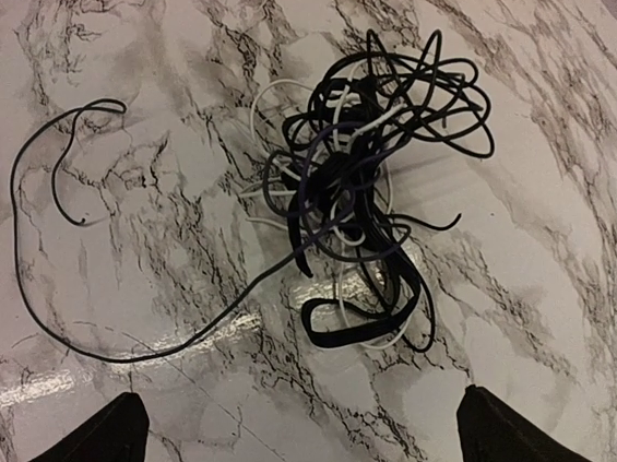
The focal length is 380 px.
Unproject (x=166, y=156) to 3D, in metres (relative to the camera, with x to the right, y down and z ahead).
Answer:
(-0.077, -0.040, 0.191)

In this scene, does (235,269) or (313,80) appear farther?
(313,80)

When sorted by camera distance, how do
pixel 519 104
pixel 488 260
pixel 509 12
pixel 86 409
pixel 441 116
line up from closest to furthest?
pixel 441 116 < pixel 86 409 < pixel 488 260 < pixel 519 104 < pixel 509 12

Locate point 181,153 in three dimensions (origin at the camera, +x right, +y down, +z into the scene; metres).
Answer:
(-0.068, -0.042, 0.192)

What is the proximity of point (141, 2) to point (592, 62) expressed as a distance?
367mm

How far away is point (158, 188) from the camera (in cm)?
18.7

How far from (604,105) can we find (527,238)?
15.9 centimetres

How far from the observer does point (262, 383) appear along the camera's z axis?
17.1 cm

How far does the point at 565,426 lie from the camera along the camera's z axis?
0.578 feet

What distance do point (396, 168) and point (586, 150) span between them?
15.8cm

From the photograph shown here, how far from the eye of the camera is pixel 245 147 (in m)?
0.196

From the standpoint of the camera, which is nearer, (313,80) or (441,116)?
(441,116)

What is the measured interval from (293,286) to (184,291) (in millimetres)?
54

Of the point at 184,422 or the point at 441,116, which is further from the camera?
the point at 184,422

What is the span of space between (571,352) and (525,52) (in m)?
0.215

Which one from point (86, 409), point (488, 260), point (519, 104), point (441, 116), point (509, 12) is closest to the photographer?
point (441, 116)

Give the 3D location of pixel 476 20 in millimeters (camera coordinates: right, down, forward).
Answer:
(127, -158, 234)

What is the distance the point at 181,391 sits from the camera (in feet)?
0.547

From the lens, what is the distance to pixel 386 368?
178 millimetres

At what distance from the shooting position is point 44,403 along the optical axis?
6.15 inches

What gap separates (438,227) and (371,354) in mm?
75

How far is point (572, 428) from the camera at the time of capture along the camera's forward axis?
17.6 cm

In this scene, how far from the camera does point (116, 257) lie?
6.99 inches
